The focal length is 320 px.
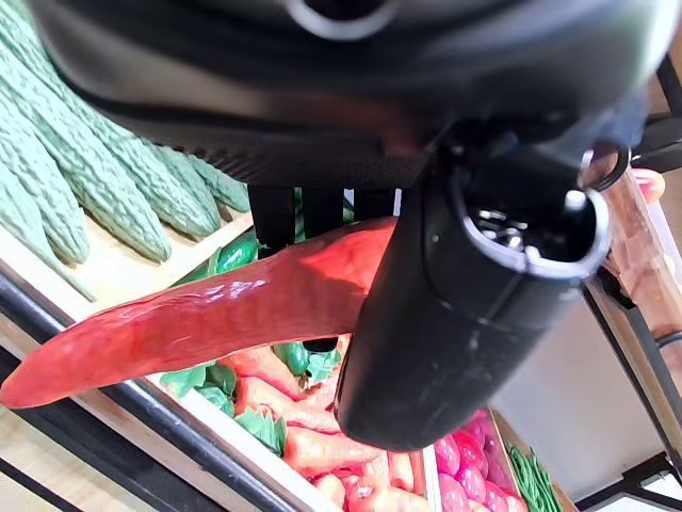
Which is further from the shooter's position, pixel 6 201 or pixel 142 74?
pixel 6 201

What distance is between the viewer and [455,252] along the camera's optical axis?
49 millimetres

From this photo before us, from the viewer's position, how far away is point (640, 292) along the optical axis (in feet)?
1.600

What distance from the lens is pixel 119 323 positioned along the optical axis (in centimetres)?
11.5

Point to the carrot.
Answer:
[214, 309]

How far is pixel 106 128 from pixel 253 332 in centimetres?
30.5

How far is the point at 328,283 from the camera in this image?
0.314ft

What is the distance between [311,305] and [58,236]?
0.782ft

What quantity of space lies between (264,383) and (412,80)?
0.289 m

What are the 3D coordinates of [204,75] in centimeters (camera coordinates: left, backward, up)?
(2.1, -4.3, 2.6)

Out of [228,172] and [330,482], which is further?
[330,482]

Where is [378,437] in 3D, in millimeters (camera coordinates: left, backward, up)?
(-5, -80, -42)

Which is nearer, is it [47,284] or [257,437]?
[47,284]

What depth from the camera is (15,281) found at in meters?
0.173

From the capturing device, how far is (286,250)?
0.359 feet

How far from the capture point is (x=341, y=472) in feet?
0.989

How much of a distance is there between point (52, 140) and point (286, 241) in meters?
0.250

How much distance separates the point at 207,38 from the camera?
0.131 feet
